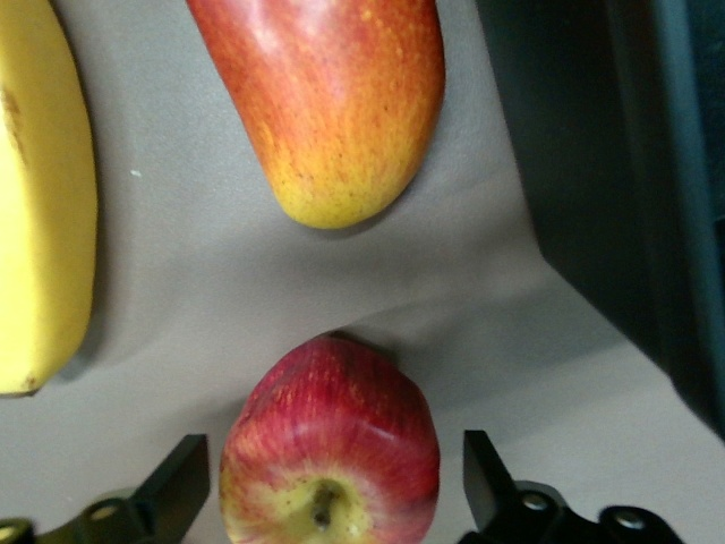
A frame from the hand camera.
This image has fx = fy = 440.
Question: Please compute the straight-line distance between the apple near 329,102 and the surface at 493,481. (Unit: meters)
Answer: 0.106 meters

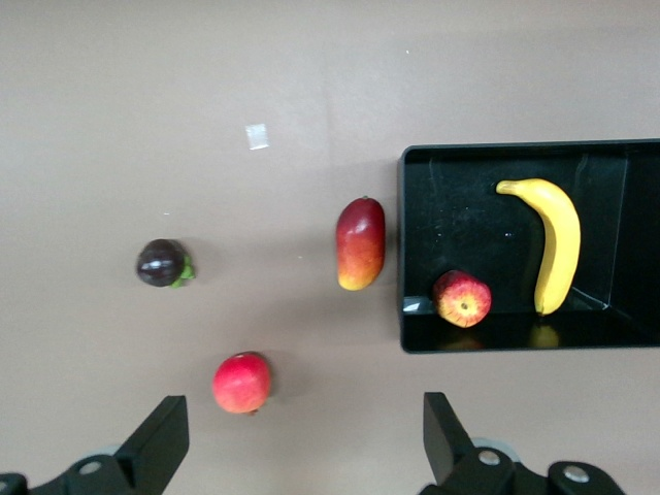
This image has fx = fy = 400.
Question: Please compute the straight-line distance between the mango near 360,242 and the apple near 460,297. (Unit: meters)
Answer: 0.141 meters

